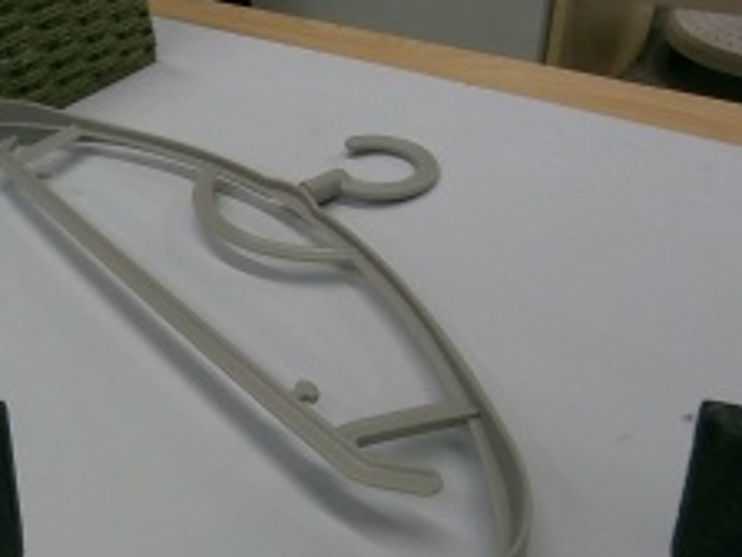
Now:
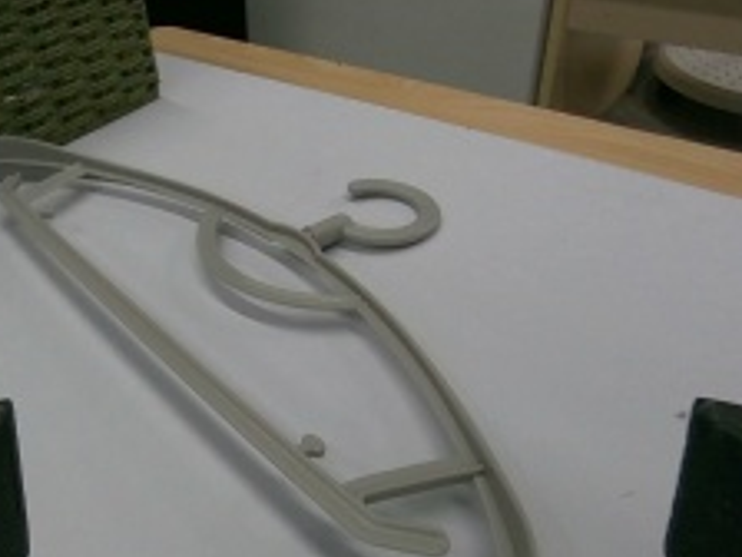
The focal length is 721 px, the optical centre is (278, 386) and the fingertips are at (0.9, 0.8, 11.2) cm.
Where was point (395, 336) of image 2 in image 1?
[392, 286]
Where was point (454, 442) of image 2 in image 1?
[448, 387]
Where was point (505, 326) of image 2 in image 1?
[502, 275]
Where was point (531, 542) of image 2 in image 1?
[524, 481]
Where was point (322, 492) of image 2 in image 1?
[316, 435]
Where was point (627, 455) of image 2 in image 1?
[624, 400]
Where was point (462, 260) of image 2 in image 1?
[460, 211]
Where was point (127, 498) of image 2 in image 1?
[123, 449]
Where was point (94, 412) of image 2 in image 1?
[90, 367]
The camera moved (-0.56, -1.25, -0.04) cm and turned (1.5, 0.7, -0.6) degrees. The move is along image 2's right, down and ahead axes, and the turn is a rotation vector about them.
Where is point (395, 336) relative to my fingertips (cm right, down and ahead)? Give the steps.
Same point in image 1: (392, 286)
Lens distortion: small
With the camera's turn undone = (392, 286) rotated by (-1.5, -0.7, 0.6) degrees = (384, 306)
Parallax in y = 306 - 336 = -30 px
Pixels from centre = 306 - 386 = -80 px
Depth = (focal length * move down - pixels from centre * move ahead) / parallax = (721 * (-1.25) - (-80) * (-0.04)) / (-30) = (-901.25 - 3.2) / (-30) = -904.45 / (-30) = 30.1 cm
Right of the camera = (x - centre x) * depth / focal length = (395 - 278) * 30.1 / 721 = 4.9 cm
Down from the camera = (y - centre y) * depth / focal length = (336 - 386) * 30.1 / 721 = -2.1 cm
From the fingertips = (right, down, depth) - fingertips = (4.9, -2.1, 30.1) - (0.9, 0.8, 11.2) = (4.0, -2.9, 18.9) cm
If I closed now, would that point be between the fingertips? no
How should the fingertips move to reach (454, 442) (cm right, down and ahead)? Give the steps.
Same point in image 1: (448, 387)
Lens distortion: small
With the camera's turn undone = (448, 387) rotated by (-1.5, -0.7, 0.6) degrees = (439, 408)
Parallax in y = 408 - 442 = -34 px
Pixels from centre = 408 - 386 = 22 px
Depth = (focal length * move down - pixels from centre * move ahead) / parallax = (721 * (-1.25) - 22 * (-0.04)) / (-34) = (-901.25 - (-0.88)) / (-34) = -900.37 / (-34) = 26.5 cm
Right of the camera = (x - centre x) * depth / focal length = (454 - 278) * 26.5 / 721 = 6.5 cm
Down from the camera = (y - centre y) * depth / focal length = (442 - 386) * 26.5 / 721 = 2.1 cm
From the fingertips = (right, down, depth) - fingertips = (6.5, 2.1, 26.5) - (0.9, 0.8, 11.2) = (5.6, 1.3, 15.3) cm
If I closed now, would that point be between the fingertips? no
